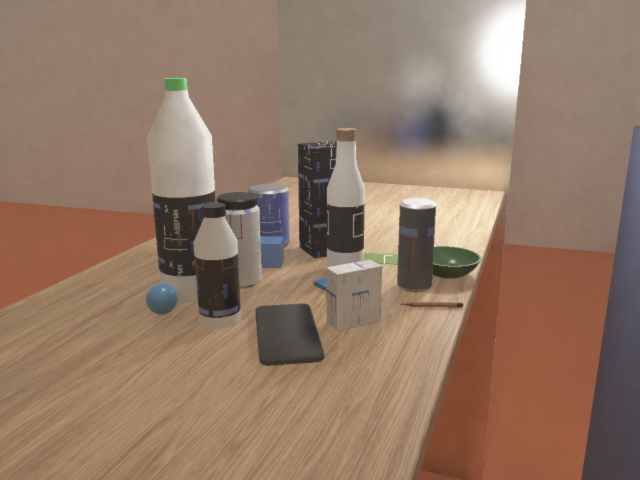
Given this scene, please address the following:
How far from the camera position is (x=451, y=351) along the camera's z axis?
2.354ft

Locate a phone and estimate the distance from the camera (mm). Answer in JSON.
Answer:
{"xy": [287, 335], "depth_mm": 741}

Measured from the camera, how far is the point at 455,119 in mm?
1536

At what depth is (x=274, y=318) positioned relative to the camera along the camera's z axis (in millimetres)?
789

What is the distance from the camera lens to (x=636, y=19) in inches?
137.31

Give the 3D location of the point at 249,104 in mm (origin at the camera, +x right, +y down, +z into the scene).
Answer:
(-516, -992, 4373)

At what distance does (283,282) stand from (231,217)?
13.8 cm

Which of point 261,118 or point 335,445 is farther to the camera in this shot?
point 261,118

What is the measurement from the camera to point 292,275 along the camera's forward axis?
96.5cm

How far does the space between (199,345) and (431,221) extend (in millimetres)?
370

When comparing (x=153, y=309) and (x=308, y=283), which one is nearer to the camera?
(x=153, y=309)

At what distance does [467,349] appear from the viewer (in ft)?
5.58

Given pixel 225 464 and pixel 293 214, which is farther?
pixel 293 214

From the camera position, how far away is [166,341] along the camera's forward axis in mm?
745

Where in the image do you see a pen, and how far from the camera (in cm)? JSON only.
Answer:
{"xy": [434, 304], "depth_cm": 83.8}

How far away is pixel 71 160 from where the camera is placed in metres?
5.00

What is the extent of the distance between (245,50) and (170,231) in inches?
145.68

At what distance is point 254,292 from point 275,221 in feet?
0.69

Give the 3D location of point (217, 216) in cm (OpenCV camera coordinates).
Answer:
(-12.9, -2.9, 74.9)
